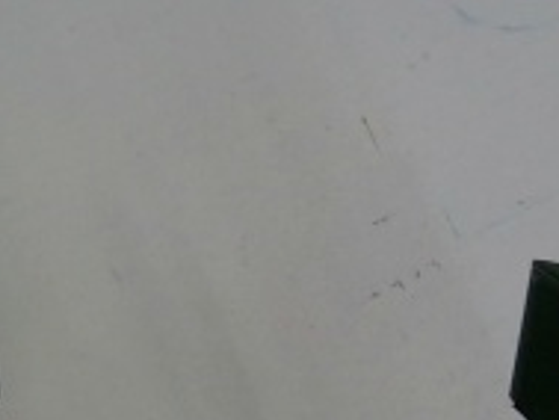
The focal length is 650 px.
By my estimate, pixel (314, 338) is 26.2 centimeters from the camera.
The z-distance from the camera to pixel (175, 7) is 29.0 centimeters.
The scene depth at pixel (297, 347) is 26.0 centimeters.
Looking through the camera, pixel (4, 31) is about 27.3 centimeters away.
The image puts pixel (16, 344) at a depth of 24.1 centimeters.
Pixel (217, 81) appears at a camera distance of 28.4 centimeters.
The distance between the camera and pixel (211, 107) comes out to 28.0 centimeters.
